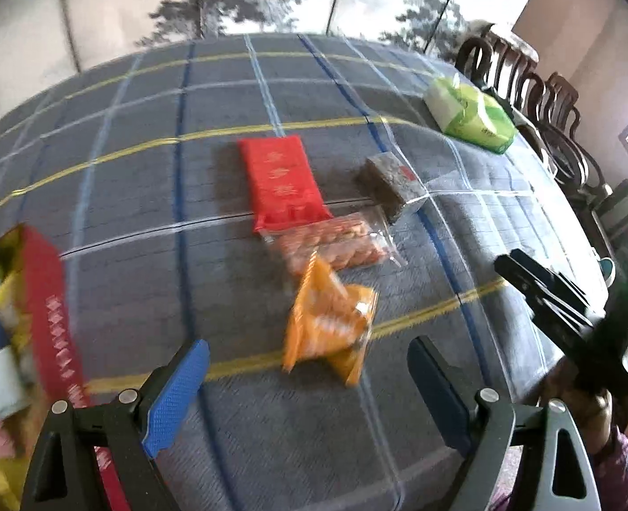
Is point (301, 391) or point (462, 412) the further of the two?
point (301, 391)

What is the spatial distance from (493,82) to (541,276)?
1.449 m

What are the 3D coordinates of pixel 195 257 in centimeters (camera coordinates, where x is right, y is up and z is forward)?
(-8.6, -0.1, 18.4)

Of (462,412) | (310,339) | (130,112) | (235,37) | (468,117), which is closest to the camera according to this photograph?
(462,412)

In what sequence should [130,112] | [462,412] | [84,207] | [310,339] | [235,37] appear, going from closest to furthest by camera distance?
1. [462,412]
2. [310,339]
3. [84,207]
4. [130,112]
5. [235,37]

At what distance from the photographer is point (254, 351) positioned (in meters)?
0.163

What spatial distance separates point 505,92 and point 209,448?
182.3cm

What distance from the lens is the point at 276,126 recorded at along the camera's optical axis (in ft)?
0.868

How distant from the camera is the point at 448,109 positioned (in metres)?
0.308

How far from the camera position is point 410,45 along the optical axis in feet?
3.055

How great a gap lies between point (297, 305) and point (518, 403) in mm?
224

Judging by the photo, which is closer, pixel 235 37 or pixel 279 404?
pixel 279 404

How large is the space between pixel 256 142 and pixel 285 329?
0.542ft

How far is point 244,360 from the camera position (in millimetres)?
159

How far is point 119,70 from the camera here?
0.984 feet

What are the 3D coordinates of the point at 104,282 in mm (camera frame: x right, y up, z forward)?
(-158, -19, 161)

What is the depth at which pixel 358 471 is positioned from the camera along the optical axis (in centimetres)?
13.6

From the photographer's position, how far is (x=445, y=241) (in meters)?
0.232

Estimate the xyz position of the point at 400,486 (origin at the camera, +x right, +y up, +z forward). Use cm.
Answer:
(6.1, -15.9, 13.1)

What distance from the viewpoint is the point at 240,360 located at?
0.159m

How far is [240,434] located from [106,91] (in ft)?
1.541

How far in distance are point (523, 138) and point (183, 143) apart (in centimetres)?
64.3

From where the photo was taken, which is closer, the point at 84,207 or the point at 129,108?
the point at 84,207
